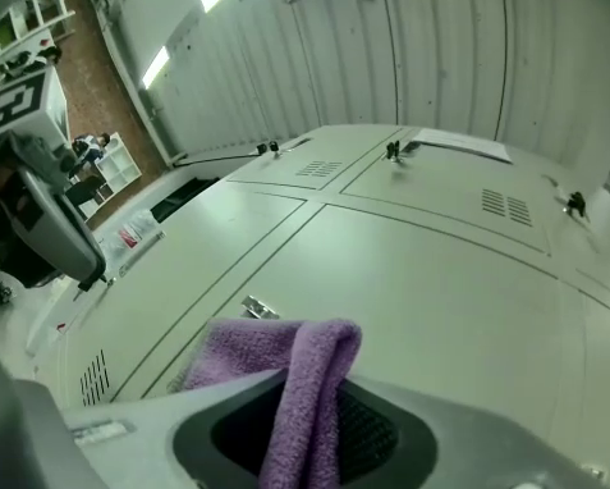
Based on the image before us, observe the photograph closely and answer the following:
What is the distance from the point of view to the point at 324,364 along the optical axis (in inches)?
3.06

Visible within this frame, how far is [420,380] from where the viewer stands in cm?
8.5

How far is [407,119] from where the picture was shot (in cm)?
132.0

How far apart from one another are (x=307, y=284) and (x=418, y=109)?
1724mm

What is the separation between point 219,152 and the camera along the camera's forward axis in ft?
9.98

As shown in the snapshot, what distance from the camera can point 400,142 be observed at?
15.35 inches

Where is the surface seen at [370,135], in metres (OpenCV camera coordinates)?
(0.167, -0.292, 0.471)

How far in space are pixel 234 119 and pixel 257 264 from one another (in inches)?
118.84

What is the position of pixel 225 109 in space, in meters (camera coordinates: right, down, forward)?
(-1.099, -1.916, 2.397)

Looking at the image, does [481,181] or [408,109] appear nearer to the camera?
[481,181]

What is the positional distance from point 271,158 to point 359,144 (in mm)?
216

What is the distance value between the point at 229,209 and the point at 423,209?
0.28m

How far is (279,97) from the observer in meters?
1.87

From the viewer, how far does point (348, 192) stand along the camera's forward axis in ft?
0.85

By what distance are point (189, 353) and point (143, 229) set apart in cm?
147.3

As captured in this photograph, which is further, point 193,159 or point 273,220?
point 193,159

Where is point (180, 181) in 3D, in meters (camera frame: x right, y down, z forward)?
(-2.519, -1.355, 3.577)

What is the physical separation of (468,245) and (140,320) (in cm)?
35.5

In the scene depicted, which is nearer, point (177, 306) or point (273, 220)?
point (177, 306)

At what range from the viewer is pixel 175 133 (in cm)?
358.5

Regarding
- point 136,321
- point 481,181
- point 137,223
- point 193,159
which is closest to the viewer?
point 136,321

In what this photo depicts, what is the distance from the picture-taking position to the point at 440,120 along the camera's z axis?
1163 millimetres

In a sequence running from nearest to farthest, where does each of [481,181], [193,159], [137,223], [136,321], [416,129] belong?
[136,321] < [481,181] < [416,129] < [137,223] < [193,159]
